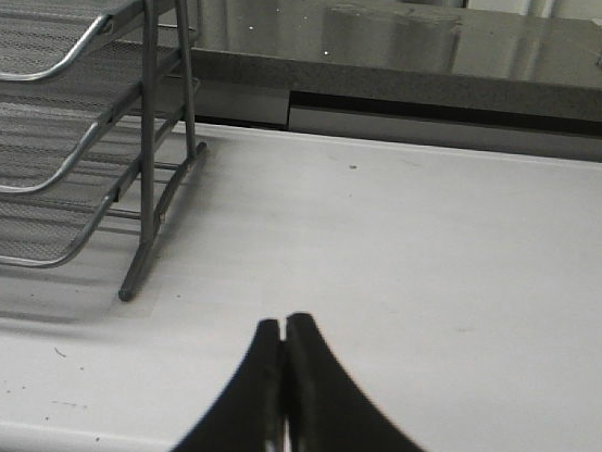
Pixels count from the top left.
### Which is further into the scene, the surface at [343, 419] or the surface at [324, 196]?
The surface at [324, 196].

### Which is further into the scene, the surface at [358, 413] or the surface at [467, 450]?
The surface at [467, 450].

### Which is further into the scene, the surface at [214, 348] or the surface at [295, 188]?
The surface at [295, 188].

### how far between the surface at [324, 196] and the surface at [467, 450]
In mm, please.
297 mm.

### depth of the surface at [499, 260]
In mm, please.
478 mm.

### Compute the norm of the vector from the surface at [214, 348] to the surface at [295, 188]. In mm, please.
244 mm.

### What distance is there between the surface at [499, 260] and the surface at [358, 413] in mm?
433 mm.

